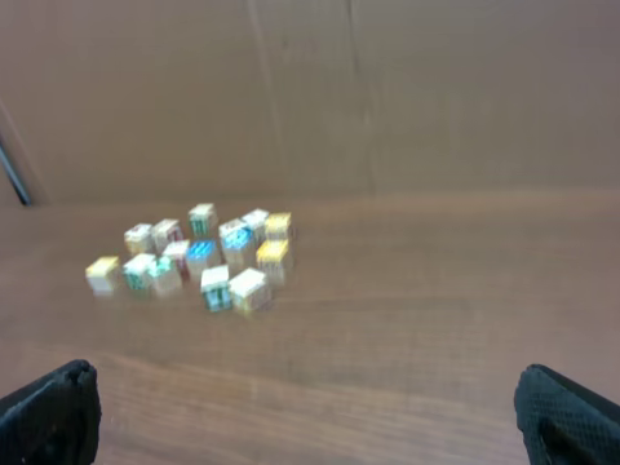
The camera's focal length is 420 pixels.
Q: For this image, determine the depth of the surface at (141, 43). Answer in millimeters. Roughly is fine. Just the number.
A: 679
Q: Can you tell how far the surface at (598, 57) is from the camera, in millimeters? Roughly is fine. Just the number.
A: 464
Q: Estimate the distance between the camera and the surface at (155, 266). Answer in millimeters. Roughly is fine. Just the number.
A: 490
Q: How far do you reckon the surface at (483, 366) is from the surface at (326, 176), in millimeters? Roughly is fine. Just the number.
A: 414
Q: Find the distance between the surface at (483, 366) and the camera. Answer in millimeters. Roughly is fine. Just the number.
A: 310
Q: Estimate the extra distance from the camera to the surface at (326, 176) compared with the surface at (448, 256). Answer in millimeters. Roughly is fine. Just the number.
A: 218
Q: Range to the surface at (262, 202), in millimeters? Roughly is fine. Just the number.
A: 692
